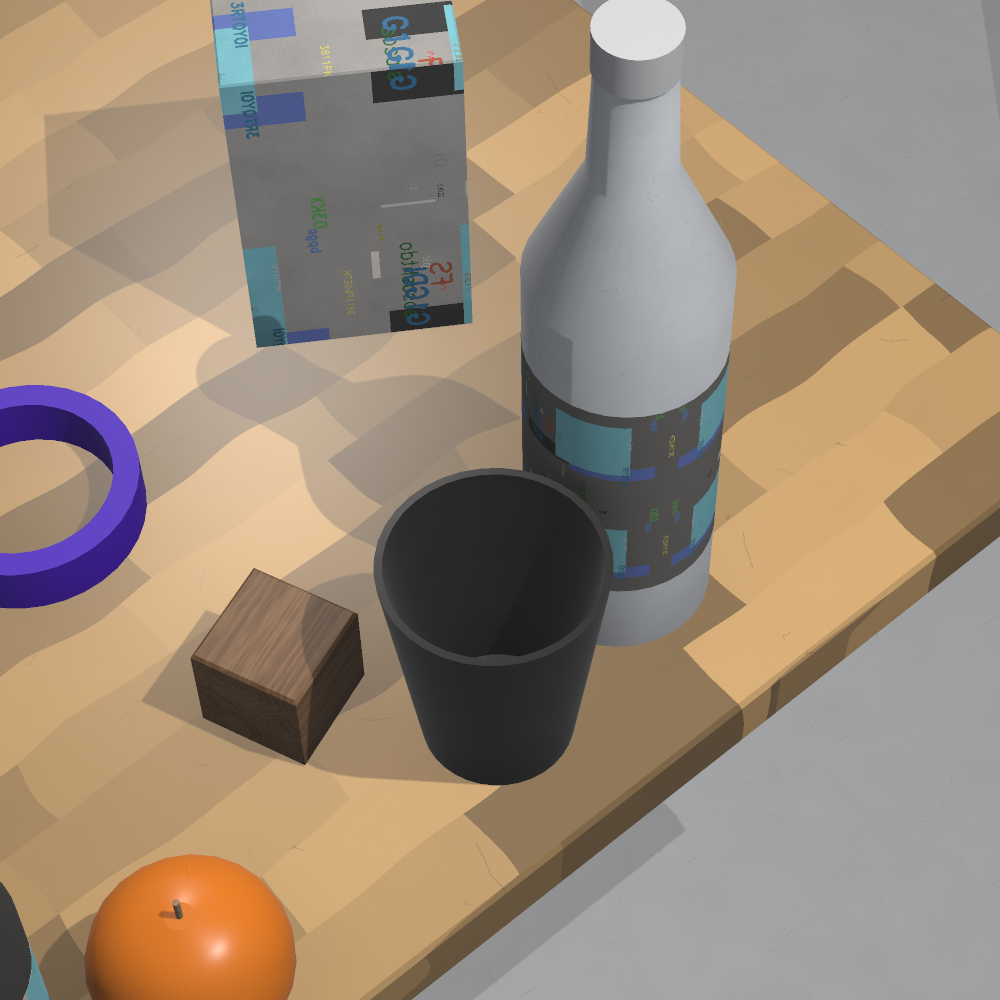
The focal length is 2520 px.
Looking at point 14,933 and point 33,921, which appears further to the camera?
point 33,921

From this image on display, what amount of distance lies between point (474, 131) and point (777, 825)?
861 mm

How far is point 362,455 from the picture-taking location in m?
1.07

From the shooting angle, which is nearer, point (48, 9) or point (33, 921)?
point (33, 921)

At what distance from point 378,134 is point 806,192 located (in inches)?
9.41

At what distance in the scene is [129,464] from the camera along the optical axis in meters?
1.04

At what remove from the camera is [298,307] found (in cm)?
108.9

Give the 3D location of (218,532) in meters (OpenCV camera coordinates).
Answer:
(-0.117, 0.014, 1.050)

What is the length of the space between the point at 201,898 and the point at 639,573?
0.21m

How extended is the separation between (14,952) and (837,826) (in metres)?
1.19

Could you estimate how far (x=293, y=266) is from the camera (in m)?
1.07

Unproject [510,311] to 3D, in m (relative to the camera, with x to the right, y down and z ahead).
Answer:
(0.005, -0.083, 1.118)

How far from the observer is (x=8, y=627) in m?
1.02

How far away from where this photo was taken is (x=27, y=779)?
3.221 feet

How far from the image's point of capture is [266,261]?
1062mm

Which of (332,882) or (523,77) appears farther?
(523,77)

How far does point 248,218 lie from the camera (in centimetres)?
104.0
